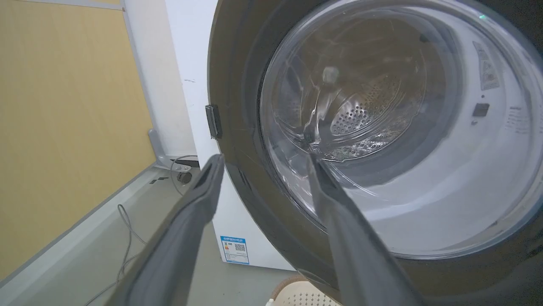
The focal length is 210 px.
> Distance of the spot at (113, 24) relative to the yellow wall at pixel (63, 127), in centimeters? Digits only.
42.4
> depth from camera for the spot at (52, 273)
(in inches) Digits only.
24.4
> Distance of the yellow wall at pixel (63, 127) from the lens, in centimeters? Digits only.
63.5
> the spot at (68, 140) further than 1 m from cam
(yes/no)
no
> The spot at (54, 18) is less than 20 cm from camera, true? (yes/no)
no
